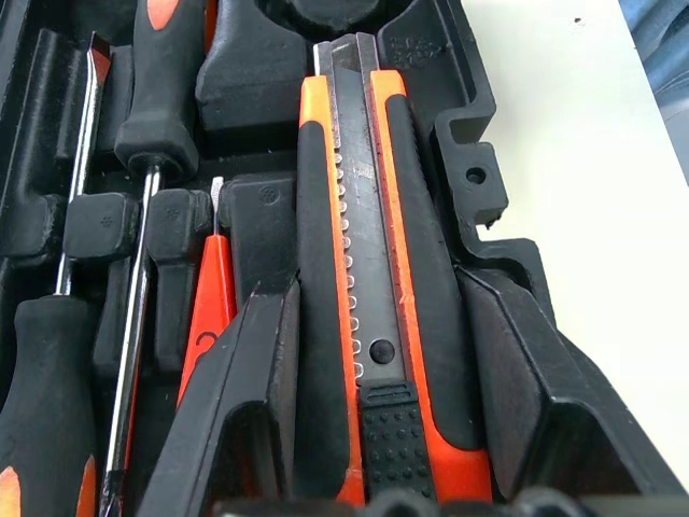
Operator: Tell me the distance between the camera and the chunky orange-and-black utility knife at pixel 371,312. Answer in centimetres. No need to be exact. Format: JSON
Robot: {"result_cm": 9}
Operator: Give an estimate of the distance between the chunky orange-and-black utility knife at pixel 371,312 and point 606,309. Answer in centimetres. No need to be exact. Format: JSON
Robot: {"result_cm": 8}
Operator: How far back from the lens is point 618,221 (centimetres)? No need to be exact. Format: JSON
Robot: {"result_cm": 13}
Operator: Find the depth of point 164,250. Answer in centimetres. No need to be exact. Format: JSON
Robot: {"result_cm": 11}
